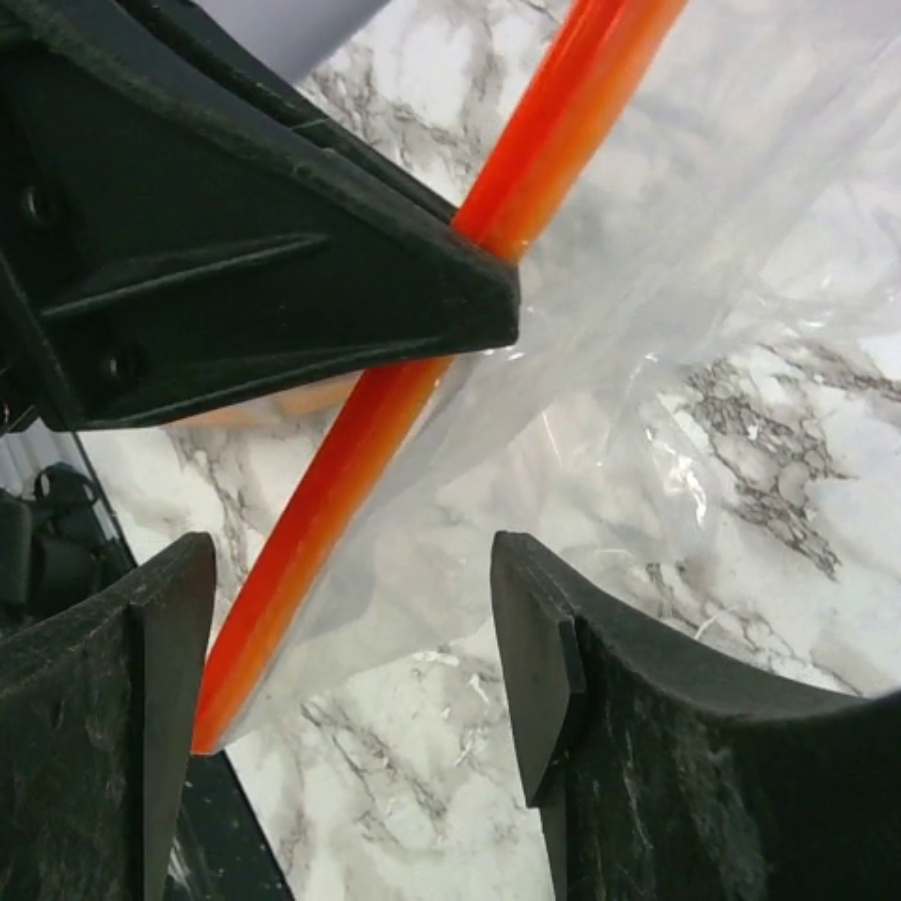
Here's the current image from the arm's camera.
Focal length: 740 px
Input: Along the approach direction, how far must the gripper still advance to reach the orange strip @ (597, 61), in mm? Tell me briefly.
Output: The along-axis distance from the fingertips to the orange strip @ (597, 61) works out to 37 millimeters.
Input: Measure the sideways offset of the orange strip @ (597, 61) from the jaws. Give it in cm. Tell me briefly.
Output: The TCP must translate sideways to align with the orange strip @ (597, 61), by 4 centimeters right.
